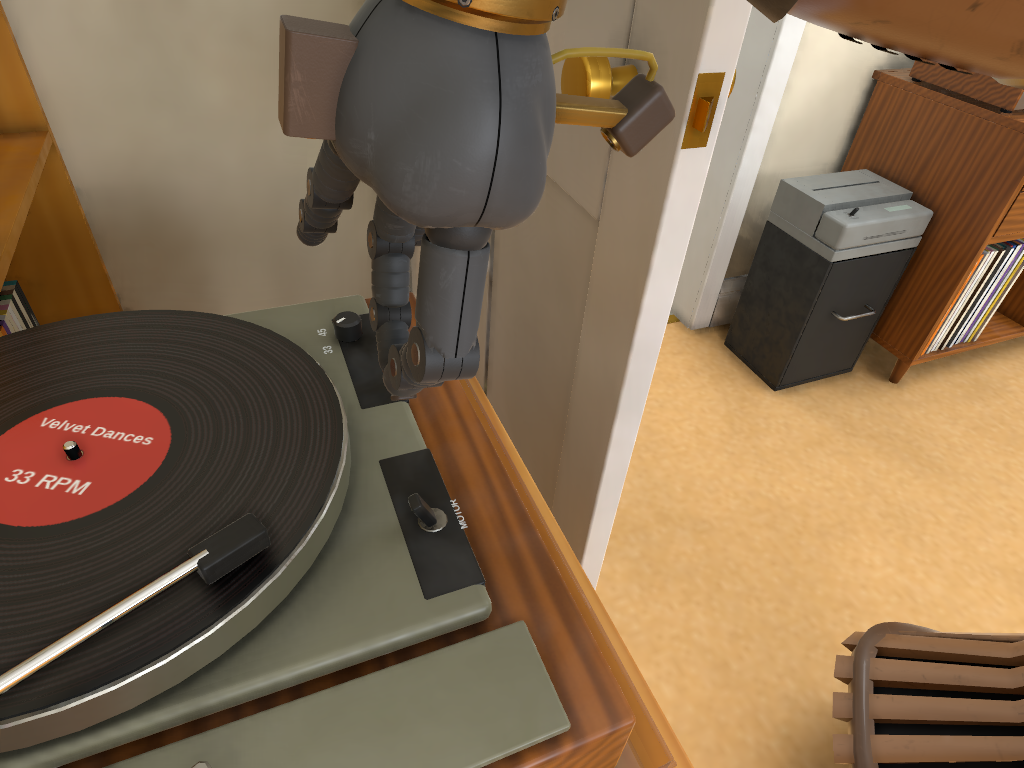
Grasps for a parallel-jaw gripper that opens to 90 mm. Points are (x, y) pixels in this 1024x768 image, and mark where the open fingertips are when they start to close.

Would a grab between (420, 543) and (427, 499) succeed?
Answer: Yes

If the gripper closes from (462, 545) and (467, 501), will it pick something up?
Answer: No

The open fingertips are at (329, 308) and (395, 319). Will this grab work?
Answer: No

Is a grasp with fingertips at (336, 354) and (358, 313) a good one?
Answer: Yes

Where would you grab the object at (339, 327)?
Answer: [[320, 336], [376, 330]]

